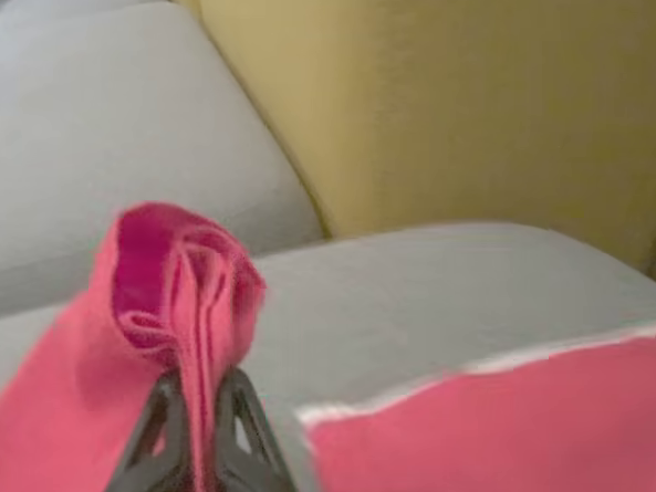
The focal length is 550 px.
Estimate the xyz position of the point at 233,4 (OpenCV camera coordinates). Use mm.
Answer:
(-142, -353, 859)

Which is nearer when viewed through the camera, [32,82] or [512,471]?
[512,471]

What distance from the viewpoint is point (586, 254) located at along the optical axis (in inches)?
14.92

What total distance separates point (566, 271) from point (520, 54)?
166mm

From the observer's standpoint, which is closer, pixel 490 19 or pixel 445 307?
pixel 445 307

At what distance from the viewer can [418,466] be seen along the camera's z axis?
0.594 ft

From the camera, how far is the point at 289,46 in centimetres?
58.9

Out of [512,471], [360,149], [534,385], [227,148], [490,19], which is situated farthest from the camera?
[227,148]

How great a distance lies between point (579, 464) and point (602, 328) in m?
0.14

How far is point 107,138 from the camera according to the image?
0.58m

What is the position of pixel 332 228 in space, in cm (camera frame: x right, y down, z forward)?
(0.3, -1.6, 54.9)

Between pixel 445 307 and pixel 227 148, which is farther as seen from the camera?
pixel 227 148

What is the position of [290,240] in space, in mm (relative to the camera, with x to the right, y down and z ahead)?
(-35, -5, 513)

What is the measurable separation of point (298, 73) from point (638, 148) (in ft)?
0.96

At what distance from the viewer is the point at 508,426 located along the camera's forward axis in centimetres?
19.3

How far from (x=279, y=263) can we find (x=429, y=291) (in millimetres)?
100

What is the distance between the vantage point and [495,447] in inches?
7.26

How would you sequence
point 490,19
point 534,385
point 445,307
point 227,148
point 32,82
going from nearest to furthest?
point 534,385 < point 445,307 < point 490,19 < point 227,148 < point 32,82

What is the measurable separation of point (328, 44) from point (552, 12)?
157mm

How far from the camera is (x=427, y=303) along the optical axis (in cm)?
31.8

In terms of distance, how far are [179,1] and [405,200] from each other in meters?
1.24

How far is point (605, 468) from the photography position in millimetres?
178

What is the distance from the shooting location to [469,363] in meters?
0.27
